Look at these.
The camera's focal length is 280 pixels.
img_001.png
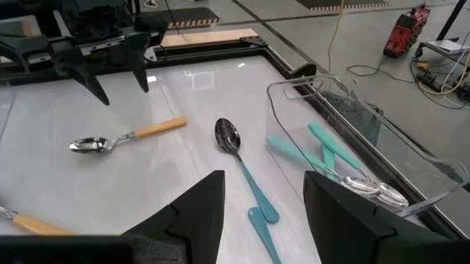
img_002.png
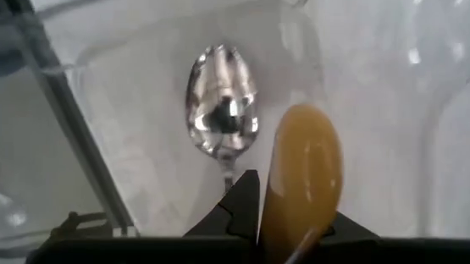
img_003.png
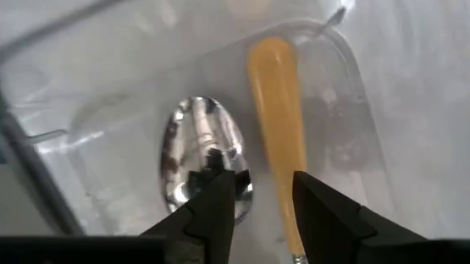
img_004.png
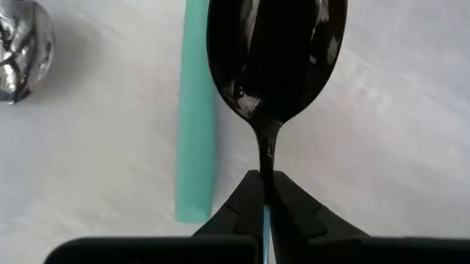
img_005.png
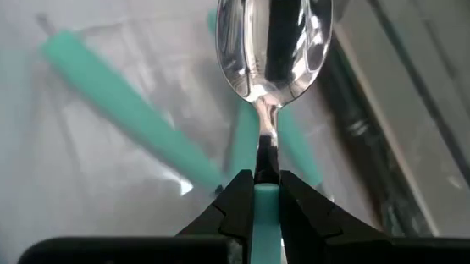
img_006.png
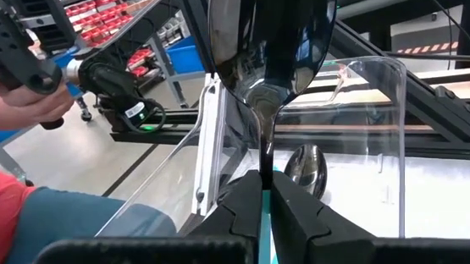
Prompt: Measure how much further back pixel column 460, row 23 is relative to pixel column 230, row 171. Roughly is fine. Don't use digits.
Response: twenty-one centimetres

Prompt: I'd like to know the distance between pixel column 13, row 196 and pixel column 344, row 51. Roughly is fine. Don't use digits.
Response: seventy-one centimetres

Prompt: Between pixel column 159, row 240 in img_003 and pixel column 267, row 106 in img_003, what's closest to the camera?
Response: pixel column 159, row 240 in img_003

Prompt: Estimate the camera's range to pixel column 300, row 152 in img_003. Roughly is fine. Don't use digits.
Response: twelve centimetres

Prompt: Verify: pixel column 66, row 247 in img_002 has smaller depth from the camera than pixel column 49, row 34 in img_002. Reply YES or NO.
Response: YES

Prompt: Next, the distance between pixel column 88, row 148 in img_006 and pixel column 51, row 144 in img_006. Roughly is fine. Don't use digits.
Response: seventy-one centimetres

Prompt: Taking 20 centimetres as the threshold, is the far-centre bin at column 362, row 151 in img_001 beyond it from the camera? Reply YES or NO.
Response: YES

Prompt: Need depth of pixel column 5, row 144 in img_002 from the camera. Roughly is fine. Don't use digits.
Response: nineteen centimetres

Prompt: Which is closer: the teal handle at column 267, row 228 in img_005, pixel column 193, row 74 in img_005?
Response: the teal handle at column 267, row 228 in img_005

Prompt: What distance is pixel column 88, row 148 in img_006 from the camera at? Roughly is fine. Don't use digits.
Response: two hundred sixty-five centimetres

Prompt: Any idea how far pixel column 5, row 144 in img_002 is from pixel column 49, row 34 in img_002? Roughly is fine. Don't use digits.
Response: nine centimetres

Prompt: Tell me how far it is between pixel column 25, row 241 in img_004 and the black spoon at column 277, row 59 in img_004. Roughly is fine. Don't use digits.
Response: eighteen centimetres

